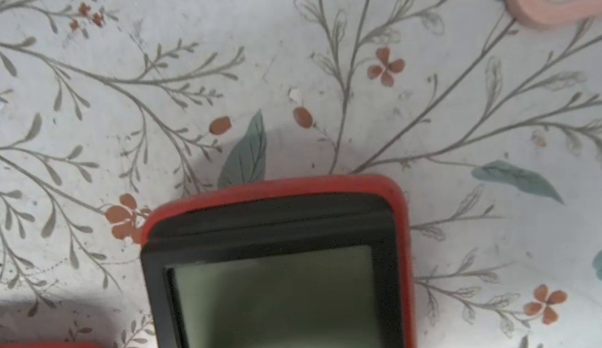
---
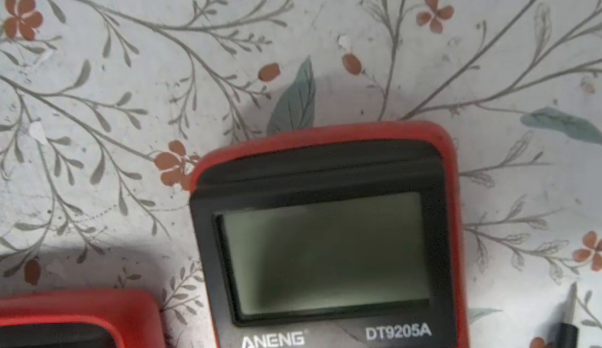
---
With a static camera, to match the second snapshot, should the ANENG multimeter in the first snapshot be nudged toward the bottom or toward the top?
Toward the top
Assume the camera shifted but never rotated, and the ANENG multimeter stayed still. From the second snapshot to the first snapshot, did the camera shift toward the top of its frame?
Yes
